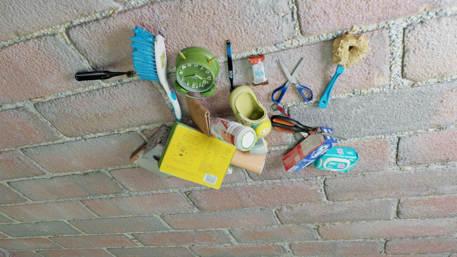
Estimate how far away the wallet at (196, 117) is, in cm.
96.9
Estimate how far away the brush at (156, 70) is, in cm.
89.2
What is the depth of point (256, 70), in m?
0.844
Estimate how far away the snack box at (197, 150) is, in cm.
104.1
